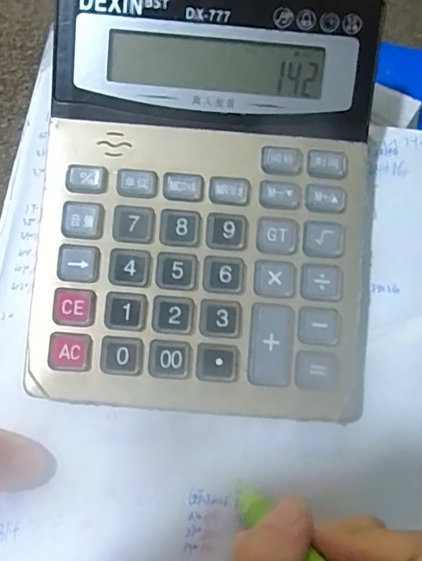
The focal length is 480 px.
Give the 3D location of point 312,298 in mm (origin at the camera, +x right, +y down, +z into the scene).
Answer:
(44, 7, 216)

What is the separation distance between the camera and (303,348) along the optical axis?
215 millimetres

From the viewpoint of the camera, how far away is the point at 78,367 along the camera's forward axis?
20.8 centimetres

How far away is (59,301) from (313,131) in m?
0.135

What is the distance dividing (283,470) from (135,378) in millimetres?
79

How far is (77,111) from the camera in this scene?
0.677ft

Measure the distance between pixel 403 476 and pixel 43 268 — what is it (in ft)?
0.606

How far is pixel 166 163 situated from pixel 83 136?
0.039 meters

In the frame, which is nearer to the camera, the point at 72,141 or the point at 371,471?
the point at 72,141

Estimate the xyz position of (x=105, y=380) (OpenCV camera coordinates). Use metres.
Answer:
(-0.045, 0.042, 0.210)

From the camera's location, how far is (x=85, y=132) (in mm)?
207

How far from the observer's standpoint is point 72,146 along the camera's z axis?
20.7 centimetres

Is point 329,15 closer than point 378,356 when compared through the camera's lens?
Yes

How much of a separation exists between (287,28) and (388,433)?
18.7 centimetres

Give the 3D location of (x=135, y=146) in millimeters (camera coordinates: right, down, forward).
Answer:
(-34, -60, 210)

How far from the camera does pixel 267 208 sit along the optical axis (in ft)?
0.699

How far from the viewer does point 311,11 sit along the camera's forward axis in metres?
0.205

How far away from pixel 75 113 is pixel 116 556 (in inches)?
7.63

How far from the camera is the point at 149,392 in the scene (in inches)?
8.34

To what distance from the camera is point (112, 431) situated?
221 mm
